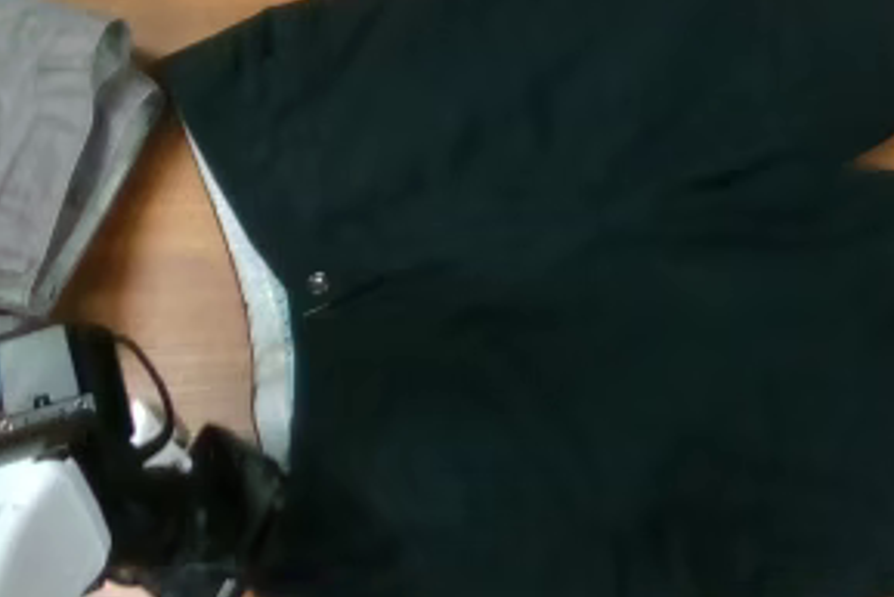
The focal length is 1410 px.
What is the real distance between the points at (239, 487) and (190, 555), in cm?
5.3
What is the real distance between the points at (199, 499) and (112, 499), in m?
0.118
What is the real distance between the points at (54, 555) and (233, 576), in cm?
22.0
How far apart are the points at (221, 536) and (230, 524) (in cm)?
1.0
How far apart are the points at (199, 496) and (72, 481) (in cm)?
16.1
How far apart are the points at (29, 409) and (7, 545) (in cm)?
17.2
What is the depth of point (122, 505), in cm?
65.5
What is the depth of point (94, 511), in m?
0.621
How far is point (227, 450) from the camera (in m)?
0.802
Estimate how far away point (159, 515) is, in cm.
72.9
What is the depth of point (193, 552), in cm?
75.6
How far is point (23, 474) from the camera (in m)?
0.598
